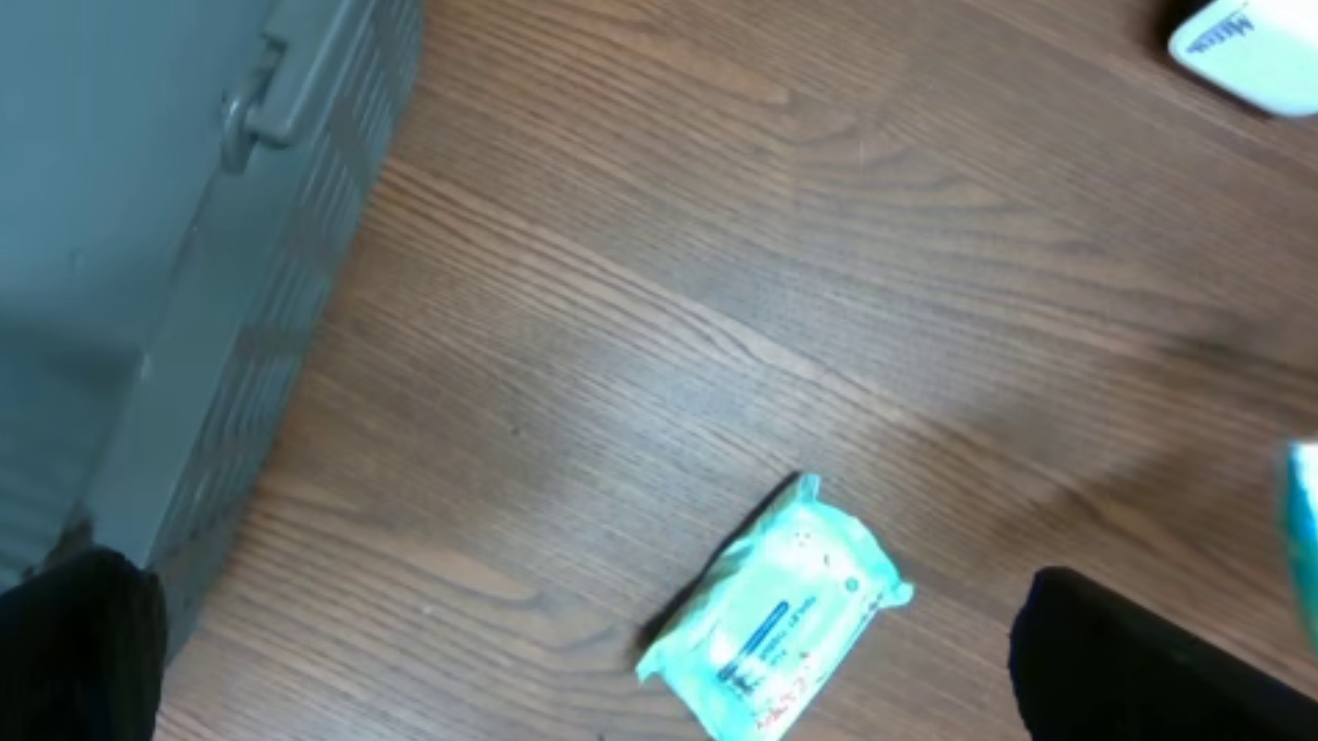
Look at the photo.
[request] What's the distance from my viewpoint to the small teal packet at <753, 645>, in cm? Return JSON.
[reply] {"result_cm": 41.9}
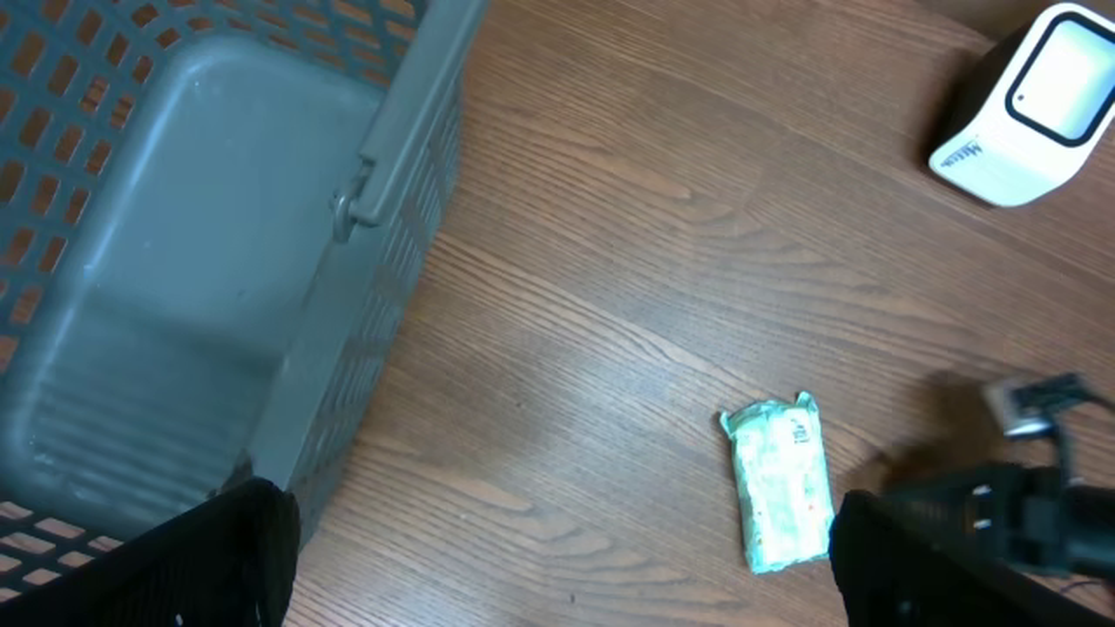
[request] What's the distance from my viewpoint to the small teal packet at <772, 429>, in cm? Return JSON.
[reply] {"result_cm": 42.8}
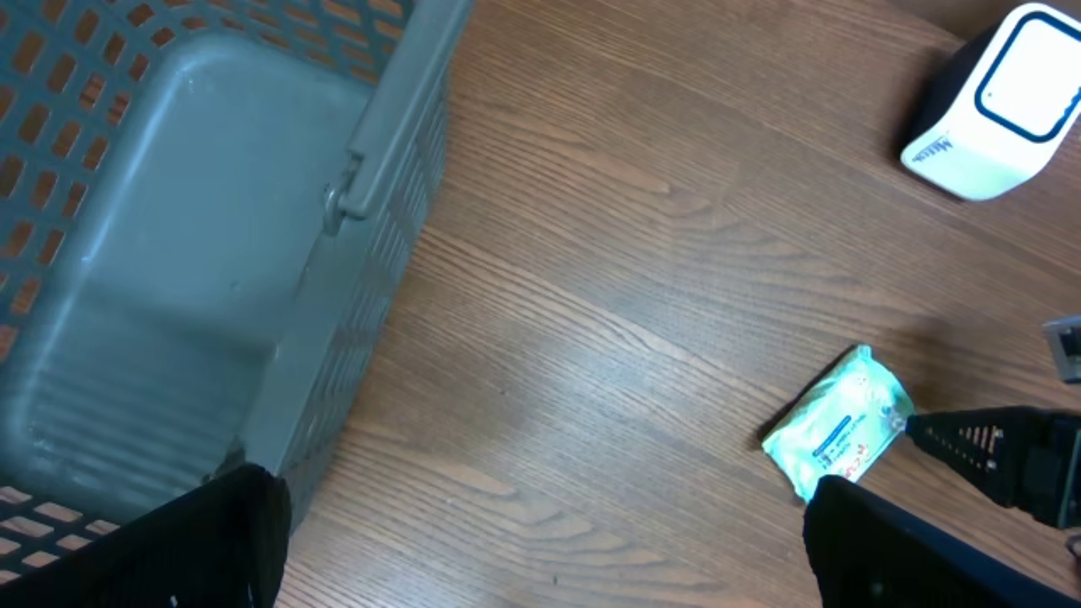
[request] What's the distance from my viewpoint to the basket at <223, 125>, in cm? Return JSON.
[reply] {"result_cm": 44.0}
